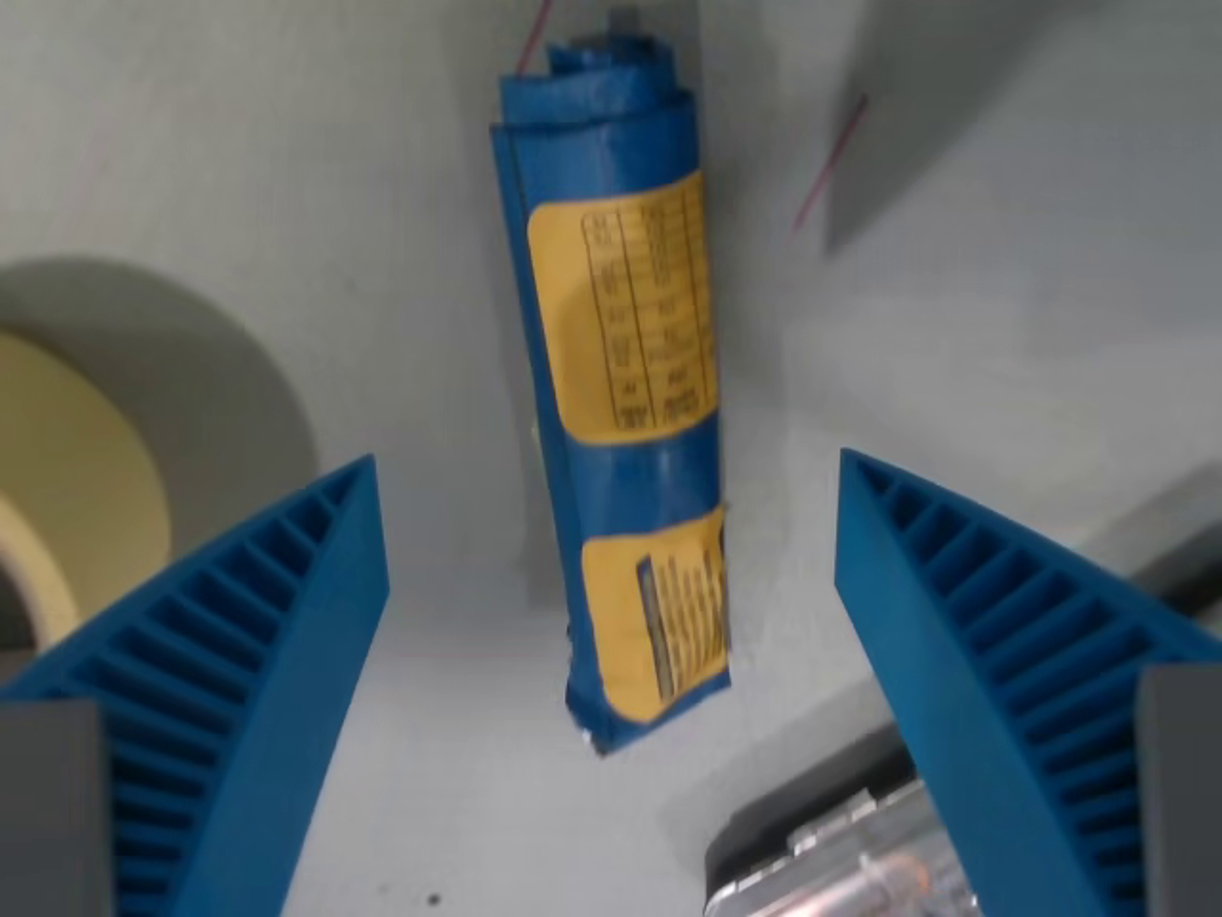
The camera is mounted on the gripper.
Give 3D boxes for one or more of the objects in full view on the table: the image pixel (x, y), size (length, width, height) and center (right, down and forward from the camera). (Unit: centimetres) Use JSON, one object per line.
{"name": "blue cylindrical tube", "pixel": [596, 155], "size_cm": [14.9, 3.8, 3.1], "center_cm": [0.3, -0.9, 24.7]}

